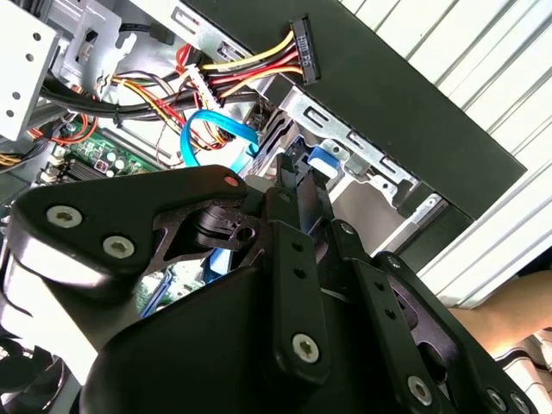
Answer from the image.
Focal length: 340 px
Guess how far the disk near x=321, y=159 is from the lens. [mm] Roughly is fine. 175
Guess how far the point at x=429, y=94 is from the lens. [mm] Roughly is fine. 150
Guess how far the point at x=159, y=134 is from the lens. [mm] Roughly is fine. 325
